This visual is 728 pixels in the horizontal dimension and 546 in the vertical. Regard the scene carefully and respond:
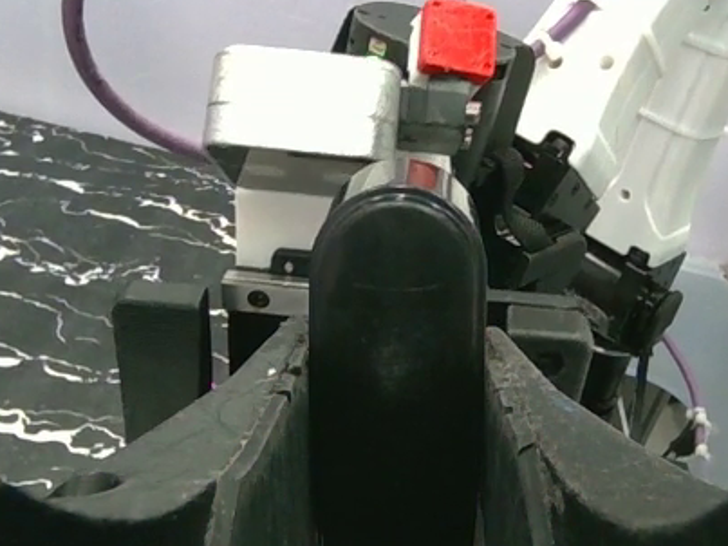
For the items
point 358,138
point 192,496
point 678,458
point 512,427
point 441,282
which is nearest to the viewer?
point 192,496

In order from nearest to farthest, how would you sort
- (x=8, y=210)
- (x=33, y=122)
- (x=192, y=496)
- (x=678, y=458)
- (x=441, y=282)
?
(x=192, y=496) → (x=441, y=282) → (x=678, y=458) → (x=8, y=210) → (x=33, y=122)

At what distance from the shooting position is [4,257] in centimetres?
61.1

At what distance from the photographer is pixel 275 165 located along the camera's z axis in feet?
0.588

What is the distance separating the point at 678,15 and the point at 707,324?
464mm

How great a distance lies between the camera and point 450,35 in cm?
18.0

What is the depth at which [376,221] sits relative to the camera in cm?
11.3

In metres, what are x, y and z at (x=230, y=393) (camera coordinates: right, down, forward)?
(-0.018, 0.016, 0.107)

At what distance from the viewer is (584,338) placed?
0.615ft

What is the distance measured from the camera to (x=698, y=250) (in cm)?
82.8

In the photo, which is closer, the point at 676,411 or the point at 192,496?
the point at 192,496

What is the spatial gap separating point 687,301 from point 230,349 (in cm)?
64.0

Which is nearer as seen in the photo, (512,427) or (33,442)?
(512,427)

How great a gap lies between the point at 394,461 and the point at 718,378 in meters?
0.608

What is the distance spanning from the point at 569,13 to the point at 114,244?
44.2cm

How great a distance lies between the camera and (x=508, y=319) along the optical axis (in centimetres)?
19.3

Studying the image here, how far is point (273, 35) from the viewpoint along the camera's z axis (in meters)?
0.760

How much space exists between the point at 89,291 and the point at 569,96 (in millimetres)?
406

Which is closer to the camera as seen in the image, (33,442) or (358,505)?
(358,505)

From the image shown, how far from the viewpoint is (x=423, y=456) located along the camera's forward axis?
0.414 feet

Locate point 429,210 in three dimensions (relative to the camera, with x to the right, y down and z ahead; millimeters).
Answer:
(10, -9, 113)

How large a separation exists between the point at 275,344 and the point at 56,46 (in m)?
0.774

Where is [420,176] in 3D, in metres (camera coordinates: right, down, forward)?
(0.009, -0.015, 0.120)
